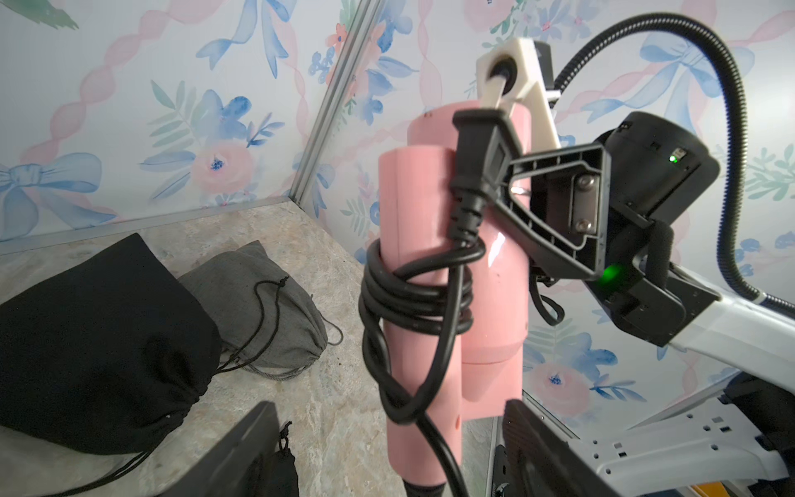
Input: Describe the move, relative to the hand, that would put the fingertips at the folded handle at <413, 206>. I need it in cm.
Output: Relative to the gripper's fingertips, the folded handle at <413, 206> is positioned 0.8cm to the right, 5.7cm up and 3.4cm forward.
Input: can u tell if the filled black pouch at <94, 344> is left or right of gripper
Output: The filled black pouch at <94, 344> is positioned to the gripper's left.
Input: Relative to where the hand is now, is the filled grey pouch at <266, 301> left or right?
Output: The filled grey pouch at <266, 301> is positioned to the gripper's left.
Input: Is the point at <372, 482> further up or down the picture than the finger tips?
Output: The point at <372, 482> is further down in the picture.
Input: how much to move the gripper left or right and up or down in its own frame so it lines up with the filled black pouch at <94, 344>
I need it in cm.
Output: In the tool frame, pointing the fingers straight at the filled black pouch at <94, 344> calls for a shift of 27.7cm to the left and 9.9cm down.
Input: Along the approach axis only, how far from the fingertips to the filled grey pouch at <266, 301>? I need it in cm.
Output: Ignoring sideways offset, the filled grey pouch at <266, 301> is ahead of the fingertips along the gripper's pointing direction by 28.0cm.
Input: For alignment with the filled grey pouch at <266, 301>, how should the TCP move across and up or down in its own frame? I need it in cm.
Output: The alignment correction needed for the filled grey pouch at <266, 301> in the gripper's own frame is 18.8cm to the left and 16.1cm down.
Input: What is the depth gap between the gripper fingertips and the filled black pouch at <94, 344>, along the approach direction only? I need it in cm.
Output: The remaining forward travel before the fingers are even with the filled black pouch at <94, 344> is 13.2cm.
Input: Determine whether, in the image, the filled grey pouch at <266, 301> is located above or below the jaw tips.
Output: The filled grey pouch at <266, 301> appears above the jaw tips in the image.
